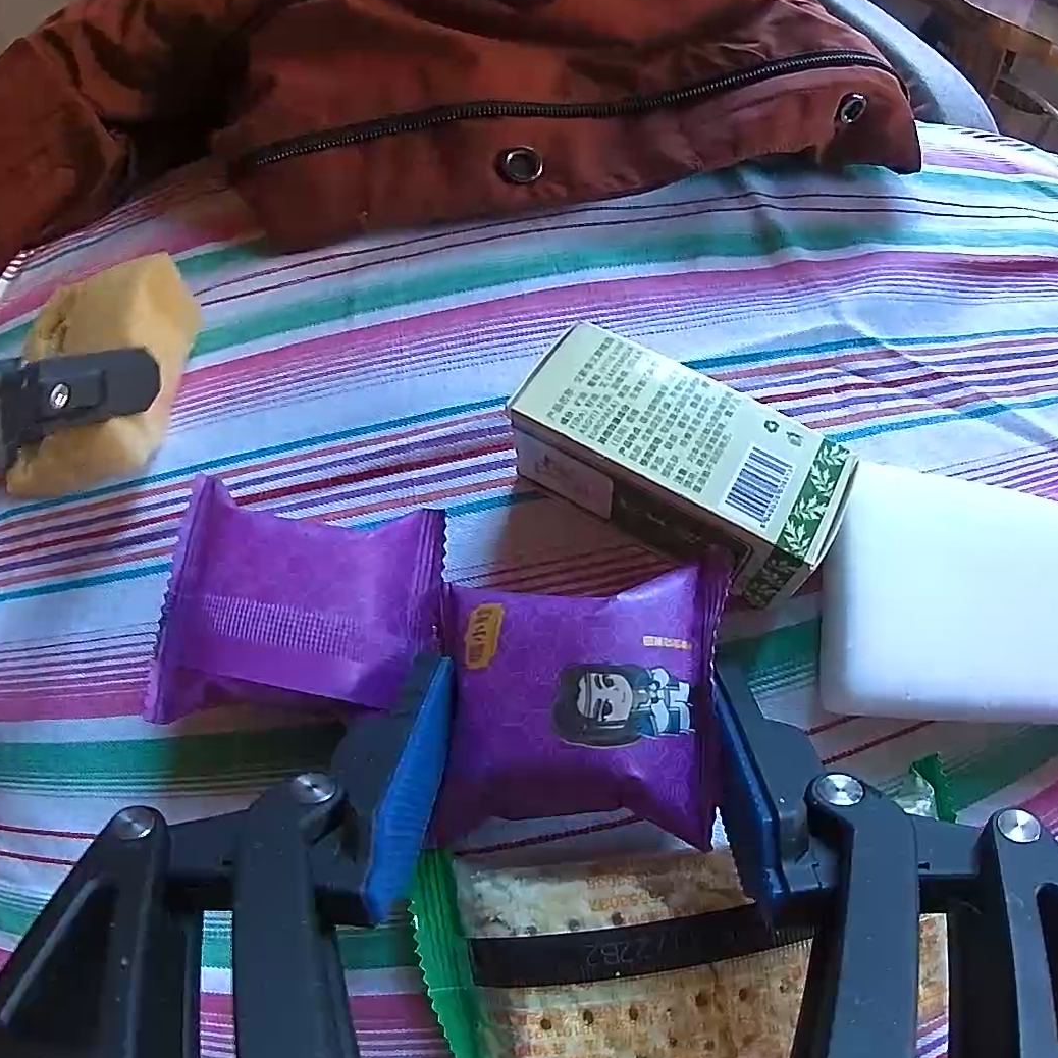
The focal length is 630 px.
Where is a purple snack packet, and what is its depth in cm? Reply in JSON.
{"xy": [584, 702], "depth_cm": 10.0}
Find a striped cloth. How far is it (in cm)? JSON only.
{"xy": [912, 315], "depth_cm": 18.2}
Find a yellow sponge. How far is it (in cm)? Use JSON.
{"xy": [137, 302], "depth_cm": 14.0}
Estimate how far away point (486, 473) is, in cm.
15.4
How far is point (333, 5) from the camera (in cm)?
16.9
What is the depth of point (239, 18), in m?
0.177
